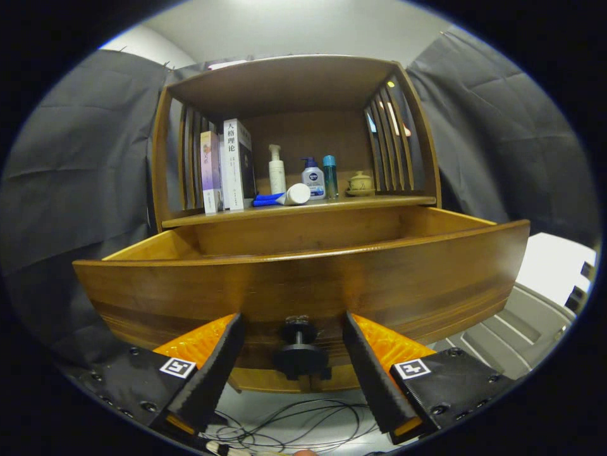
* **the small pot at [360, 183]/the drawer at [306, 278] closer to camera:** The drawer
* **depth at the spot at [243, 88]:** 16.4 in
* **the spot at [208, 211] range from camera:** 18.7 in
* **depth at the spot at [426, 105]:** 35.6 in
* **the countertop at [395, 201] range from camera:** 13.1 in
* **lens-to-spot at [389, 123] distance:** 17.9 in
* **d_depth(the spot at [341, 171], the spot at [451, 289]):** 20.2 in
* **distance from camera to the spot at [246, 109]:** 21.7 in
